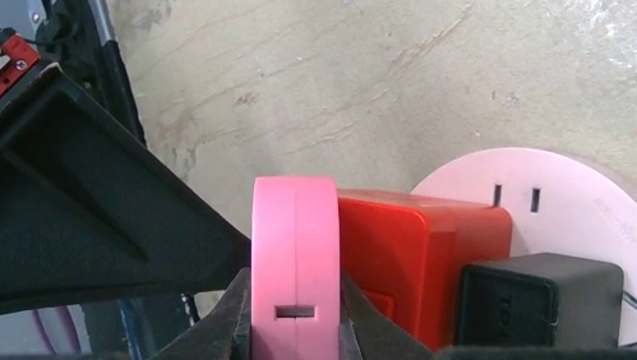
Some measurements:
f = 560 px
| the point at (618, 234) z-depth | 18.5 centimeters |
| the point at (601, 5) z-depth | 19.7 centimeters |
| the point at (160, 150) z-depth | 35.7 centimeters |
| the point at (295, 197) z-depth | 10.9 centimeters |
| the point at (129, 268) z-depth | 15.4 centimeters |
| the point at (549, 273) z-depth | 15.7 centimeters |
